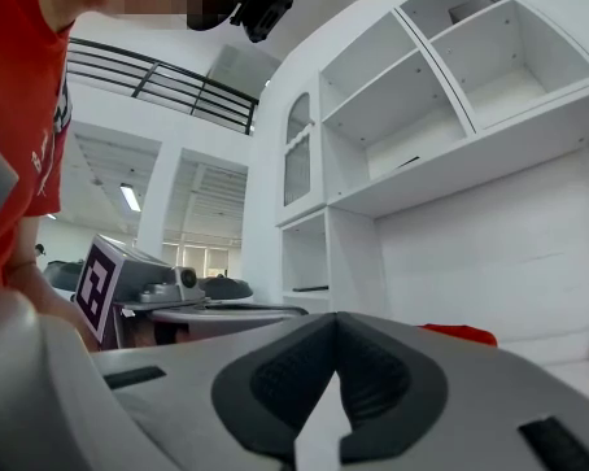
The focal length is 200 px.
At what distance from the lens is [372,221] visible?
0.604 meters

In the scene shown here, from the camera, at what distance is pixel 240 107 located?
2.438 m

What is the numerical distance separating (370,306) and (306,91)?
827 mm

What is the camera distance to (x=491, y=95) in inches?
11.02

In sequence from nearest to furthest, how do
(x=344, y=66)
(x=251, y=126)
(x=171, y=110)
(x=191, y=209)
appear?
(x=344, y=66)
(x=171, y=110)
(x=251, y=126)
(x=191, y=209)

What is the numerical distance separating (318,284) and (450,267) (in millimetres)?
471

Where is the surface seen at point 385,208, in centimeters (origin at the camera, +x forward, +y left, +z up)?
(52.3, -26.4, 7.7)

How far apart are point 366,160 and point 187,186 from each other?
9.307 feet

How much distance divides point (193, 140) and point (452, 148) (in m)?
2.243

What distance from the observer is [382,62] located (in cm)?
52.8

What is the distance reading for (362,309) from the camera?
509 millimetres

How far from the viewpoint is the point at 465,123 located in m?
0.218

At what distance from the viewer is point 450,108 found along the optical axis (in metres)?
0.385

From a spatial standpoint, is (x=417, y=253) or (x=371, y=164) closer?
(x=417, y=253)

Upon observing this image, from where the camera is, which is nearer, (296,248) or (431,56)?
(431,56)

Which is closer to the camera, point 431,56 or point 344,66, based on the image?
point 431,56

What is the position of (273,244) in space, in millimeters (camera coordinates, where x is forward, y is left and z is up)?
(1300, 139, -59)

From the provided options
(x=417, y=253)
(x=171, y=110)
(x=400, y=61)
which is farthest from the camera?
(x=171, y=110)

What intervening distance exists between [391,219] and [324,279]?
0.351 m

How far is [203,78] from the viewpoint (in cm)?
215.8

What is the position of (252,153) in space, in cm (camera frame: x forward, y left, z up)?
(211.6, 49.8, 89.8)

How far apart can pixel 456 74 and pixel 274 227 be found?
3.976 ft

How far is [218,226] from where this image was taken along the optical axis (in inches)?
180.32
